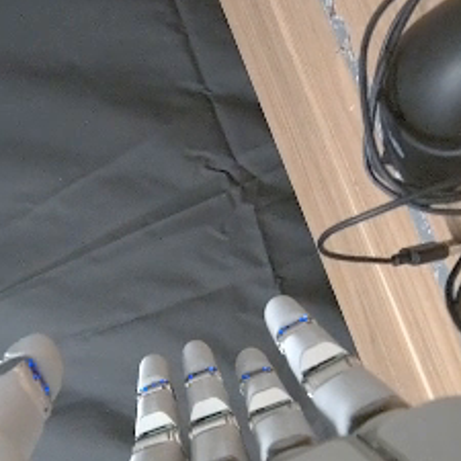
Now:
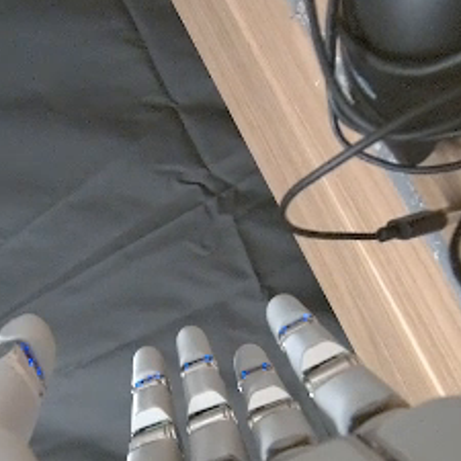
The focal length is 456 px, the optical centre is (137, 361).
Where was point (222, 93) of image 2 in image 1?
[257, 90]
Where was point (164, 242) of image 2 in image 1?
[187, 225]
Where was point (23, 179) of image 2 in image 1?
[56, 148]
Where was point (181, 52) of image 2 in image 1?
[219, 41]
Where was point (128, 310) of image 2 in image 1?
[147, 285]
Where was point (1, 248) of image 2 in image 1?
[29, 214]
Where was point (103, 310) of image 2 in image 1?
[124, 282]
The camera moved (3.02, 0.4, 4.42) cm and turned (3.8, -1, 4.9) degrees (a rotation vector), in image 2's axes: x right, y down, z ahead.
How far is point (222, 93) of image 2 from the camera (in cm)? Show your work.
Match in image 1: (257, 90)
Lens distortion: small, but non-square pixels can throw off triangulation
Estimated depth ~ 51.9 cm
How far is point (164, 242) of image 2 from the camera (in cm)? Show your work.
Match in image 1: (187, 225)
Lens distortion: small, but non-square pixels can throw off triangulation
Estimated depth ~ 56.6 cm
